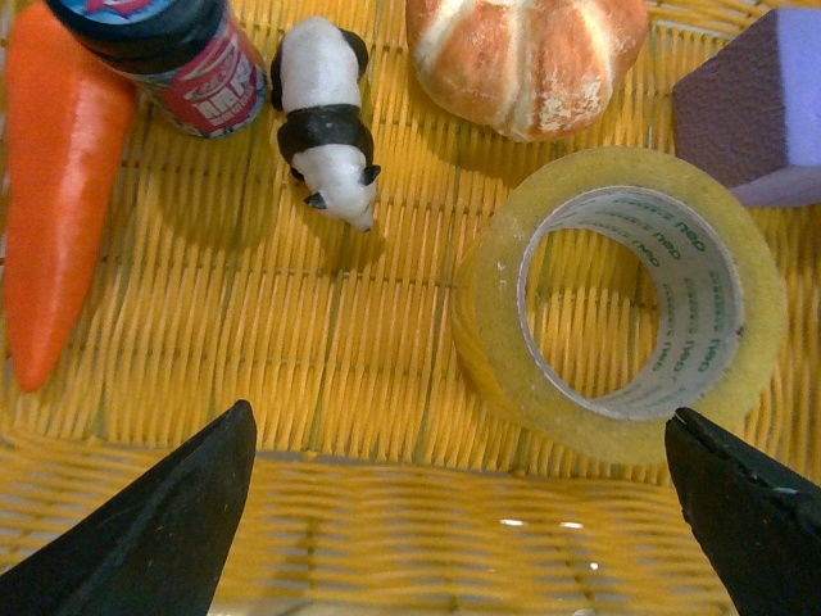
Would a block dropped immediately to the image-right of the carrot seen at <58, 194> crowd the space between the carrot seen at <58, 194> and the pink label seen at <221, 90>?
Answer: yes
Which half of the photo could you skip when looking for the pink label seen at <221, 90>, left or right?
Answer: right
